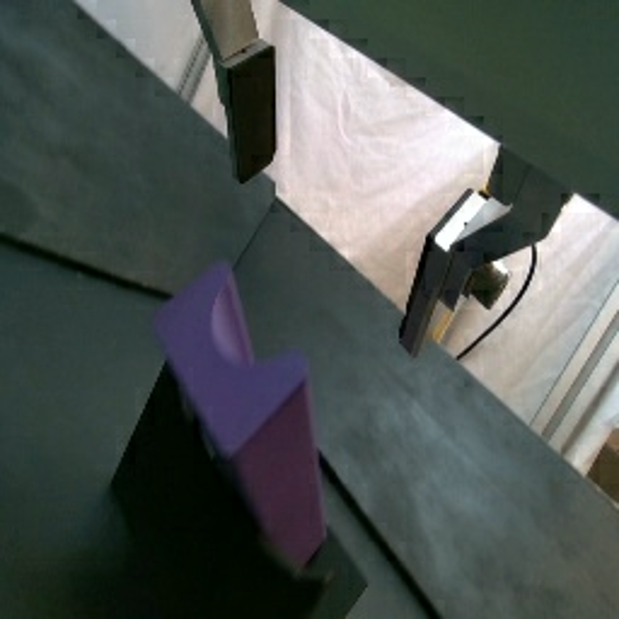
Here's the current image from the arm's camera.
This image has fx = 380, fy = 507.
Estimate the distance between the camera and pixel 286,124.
approximately 75.8cm
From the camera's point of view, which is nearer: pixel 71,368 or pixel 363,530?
pixel 71,368
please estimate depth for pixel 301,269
approximately 55.5cm
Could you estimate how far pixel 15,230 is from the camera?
approximately 32.0cm
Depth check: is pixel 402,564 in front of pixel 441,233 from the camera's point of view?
no
